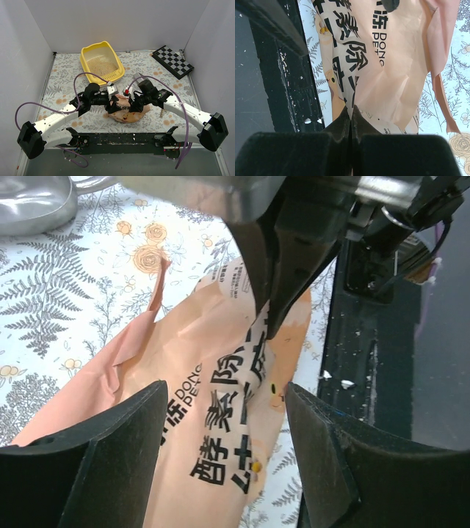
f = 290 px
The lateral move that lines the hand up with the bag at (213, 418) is 0.007 m left.
